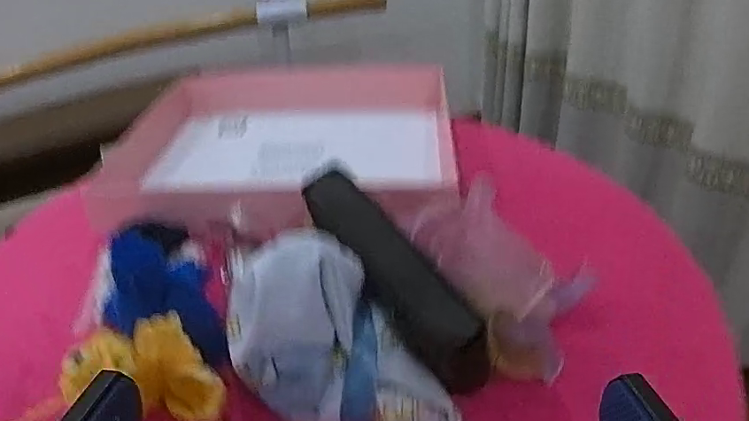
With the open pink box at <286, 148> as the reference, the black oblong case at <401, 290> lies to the right in the picture.
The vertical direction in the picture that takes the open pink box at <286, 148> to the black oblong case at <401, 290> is down.
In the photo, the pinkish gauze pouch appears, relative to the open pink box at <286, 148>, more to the right.
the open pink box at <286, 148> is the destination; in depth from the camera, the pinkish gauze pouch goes farther
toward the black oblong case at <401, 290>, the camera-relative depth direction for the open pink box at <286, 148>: closer
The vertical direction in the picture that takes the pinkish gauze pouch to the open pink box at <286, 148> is up.
